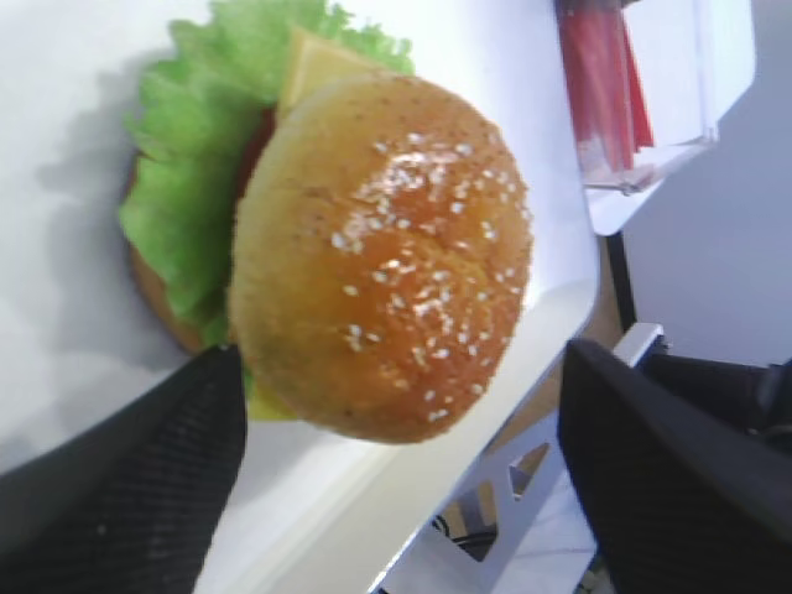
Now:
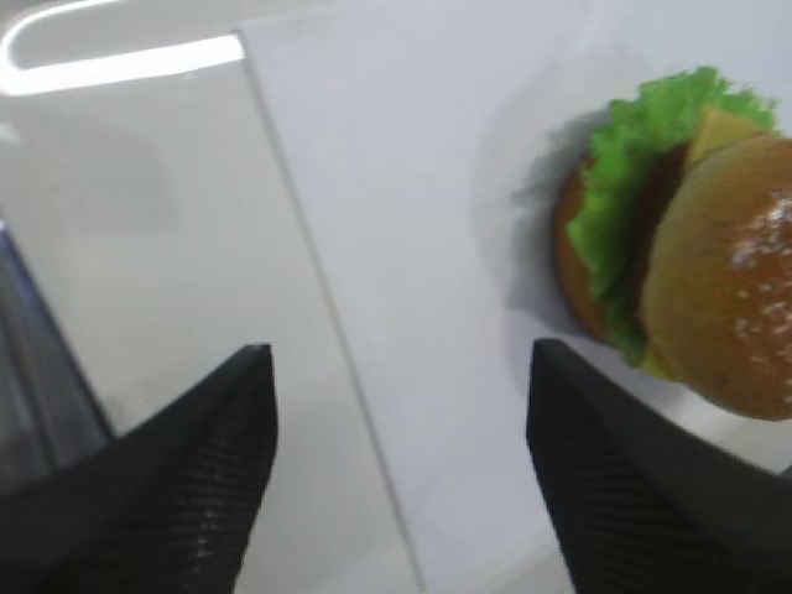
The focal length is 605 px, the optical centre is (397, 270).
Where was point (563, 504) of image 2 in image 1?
on the gripper
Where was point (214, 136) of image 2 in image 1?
out of view
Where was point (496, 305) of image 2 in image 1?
[38, 349]
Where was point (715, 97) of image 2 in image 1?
[332, 30]
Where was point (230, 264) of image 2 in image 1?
out of view
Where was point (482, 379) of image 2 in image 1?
hidden
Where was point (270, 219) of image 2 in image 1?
out of view
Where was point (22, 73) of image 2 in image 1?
out of view
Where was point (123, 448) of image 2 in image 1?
on the gripper
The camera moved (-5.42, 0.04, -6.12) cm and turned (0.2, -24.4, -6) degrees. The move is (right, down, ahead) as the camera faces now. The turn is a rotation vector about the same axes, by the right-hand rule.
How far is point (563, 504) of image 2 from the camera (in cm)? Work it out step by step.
In image 1: it moves with the camera, so can't triangulate
Depth ≈ 10.3 cm
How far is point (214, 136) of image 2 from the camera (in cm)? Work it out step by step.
In image 1: out of view, so can't triangulate
Depth ≈ 17.4 cm
